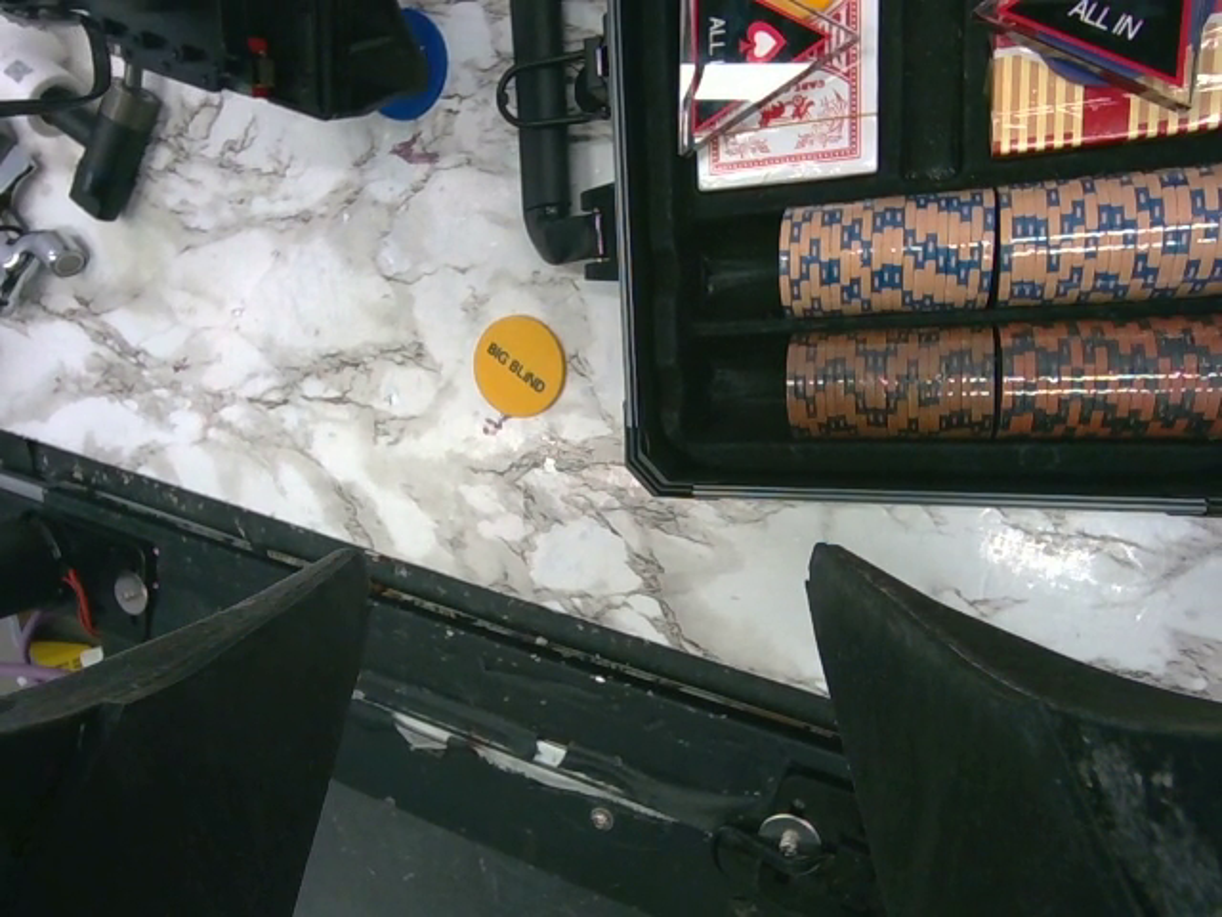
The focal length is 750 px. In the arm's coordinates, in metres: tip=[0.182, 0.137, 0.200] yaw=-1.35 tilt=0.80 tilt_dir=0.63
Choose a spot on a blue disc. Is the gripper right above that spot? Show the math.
Blue disc: pixel (426, 104)
Where the gripper would land: (752, 457)
Gap right in the picture: about -0.162 m
Gap up in the picture: about 0.157 m
Picture right, in the arm's axes = (cos(yaw), sin(yaw)) = (cos(-1.35), sin(-1.35)) = (0.219, -0.976)
Picture up, in the arm's axes = (-sin(yaw), cos(yaw)) = (0.976, 0.219)
Move = gap right * picture right + gap up * picture up = -0.162 * (0.219, -0.976) + 0.157 * (0.976, 0.219) = (0.118, 0.192) m
Goal = tip + move = (0.182, 0.137) + (0.118, 0.192) = (0.300, 0.329) m
Length of the move = sqrt(0.118^2 + 0.192^2) = 0.225 m
Lined up (within 0.02 m)? 0.225 >= 0.02, so no
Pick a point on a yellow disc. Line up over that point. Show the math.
Yellow disc: pixel (520, 354)
Where the gripper would land: (752, 457)
Gap right in the picture: about -0.117 m
Gap up in the picture: about 0.040 m
Picture right, in the arm's axes = (cos(yaw), sin(yaw)) = (cos(-1.35), sin(-1.35)) = (0.219, -0.976)
Picture up, in the arm's axes = (-sin(yaw), cos(yaw)) = (0.976, 0.219)
Move = gap right * picture right + gap up * picture up = -0.117 * (0.219, -0.976) + 0.040 * (0.976, 0.219) = (0.013, 0.123) m
Goal = tip + move = (0.182, 0.137) + (0.013, 0.123) = (0.195, 0.260) m
Length of the move = sqrt(0.013^2 + 0.123^2) = 0.124 m
Lined up to begin with (within 0.02 m)? 0.124 >= 0.02, so no
